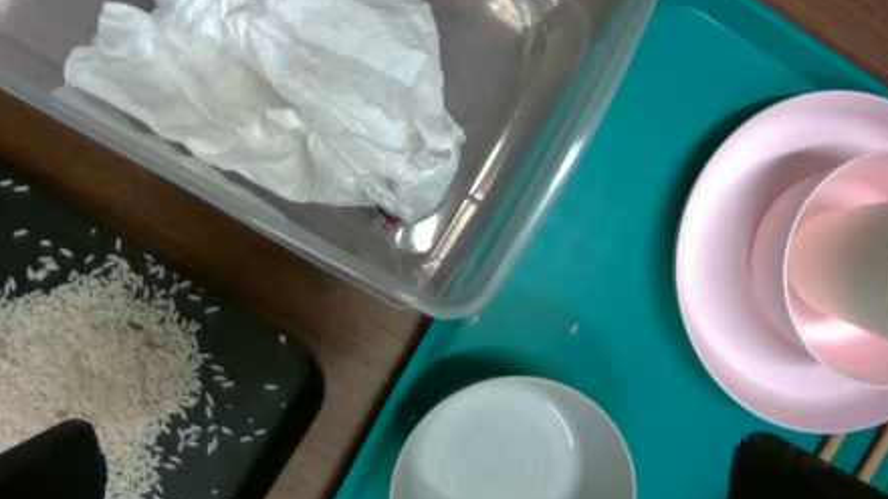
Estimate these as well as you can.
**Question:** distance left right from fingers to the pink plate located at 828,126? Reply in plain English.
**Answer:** It comes to 9.1 inches to the right.

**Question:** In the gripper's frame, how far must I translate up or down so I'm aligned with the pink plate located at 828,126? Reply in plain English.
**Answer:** The gripper should go 1.5 inches down.

